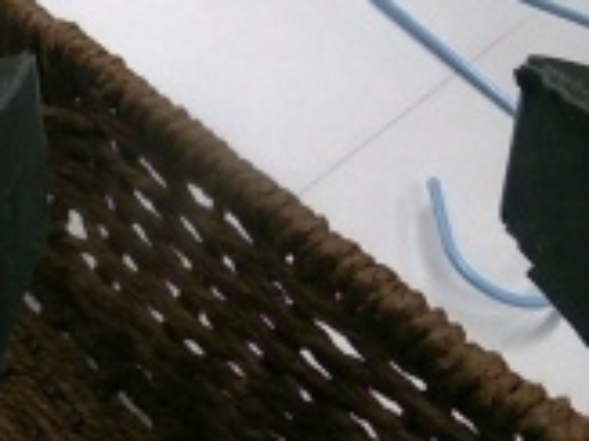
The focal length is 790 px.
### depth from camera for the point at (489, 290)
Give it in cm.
29

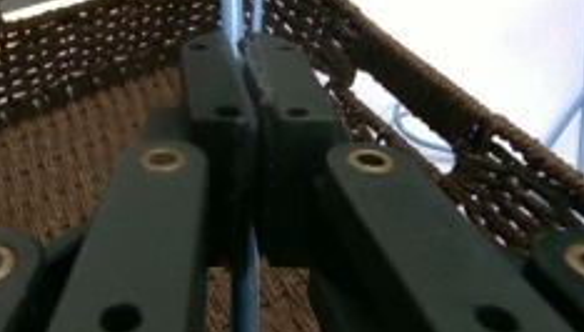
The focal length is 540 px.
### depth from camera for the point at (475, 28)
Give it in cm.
51

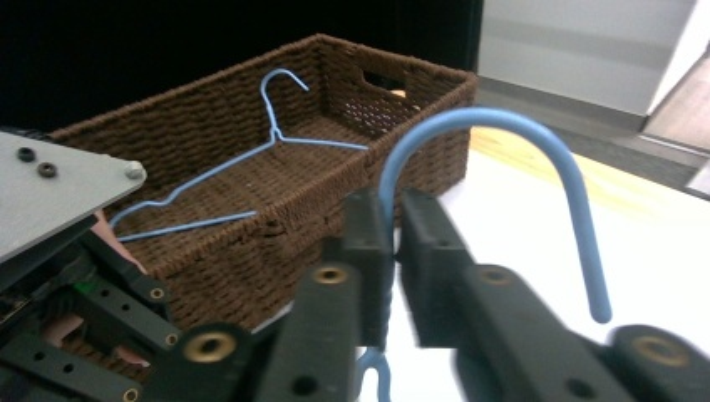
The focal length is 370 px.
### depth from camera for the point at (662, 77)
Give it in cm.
133

